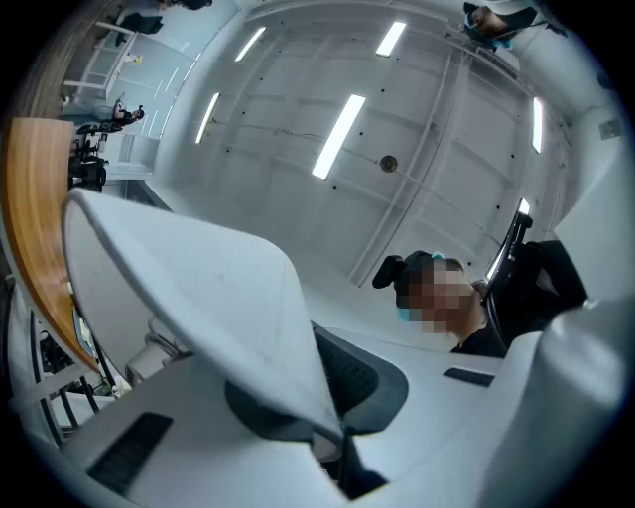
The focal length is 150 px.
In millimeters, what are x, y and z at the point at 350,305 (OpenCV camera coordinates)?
(502, 752, 2095)

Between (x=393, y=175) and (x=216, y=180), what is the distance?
13.047ft

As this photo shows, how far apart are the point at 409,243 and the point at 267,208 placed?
2689mm

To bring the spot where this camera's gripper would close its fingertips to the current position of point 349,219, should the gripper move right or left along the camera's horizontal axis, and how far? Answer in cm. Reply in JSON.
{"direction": "right", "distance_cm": 54.0}

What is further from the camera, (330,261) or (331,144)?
(330,261)

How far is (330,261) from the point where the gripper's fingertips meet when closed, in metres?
2.56

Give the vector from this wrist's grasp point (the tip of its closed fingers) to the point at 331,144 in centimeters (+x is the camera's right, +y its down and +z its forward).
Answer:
(16.6, -128.7, 135.1)

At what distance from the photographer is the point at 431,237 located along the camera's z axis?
6.288ft

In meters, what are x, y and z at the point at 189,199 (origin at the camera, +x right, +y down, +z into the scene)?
(-2.893, -1.228, 2.689)

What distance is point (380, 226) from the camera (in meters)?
2.04

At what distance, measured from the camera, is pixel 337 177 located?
7.517 feet

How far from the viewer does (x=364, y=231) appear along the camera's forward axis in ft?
7.62

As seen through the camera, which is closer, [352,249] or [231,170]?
[352,249]

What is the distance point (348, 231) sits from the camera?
2440 mm

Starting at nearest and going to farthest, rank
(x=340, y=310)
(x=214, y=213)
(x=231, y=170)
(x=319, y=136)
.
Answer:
(x=340, y=310), (x=319, y=136), (x=214, y=213), (x=231, y=170)

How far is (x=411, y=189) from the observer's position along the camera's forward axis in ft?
5.98

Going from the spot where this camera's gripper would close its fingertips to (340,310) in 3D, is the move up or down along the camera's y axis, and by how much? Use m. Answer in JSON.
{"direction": "down", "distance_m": 0.727}

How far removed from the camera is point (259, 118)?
100.35 inches

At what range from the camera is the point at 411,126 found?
1.69 meters

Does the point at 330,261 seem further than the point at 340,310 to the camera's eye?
Yes

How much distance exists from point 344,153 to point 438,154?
4.679ft

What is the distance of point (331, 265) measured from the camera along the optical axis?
2692mm

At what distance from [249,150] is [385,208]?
10.179ft

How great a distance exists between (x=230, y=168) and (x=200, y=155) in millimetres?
1208

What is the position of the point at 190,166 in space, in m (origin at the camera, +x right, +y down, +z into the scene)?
(-3.530, -2.475, 3.119)

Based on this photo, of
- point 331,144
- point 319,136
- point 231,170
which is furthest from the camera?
point 231,170

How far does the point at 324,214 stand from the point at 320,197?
30.6 centimetres
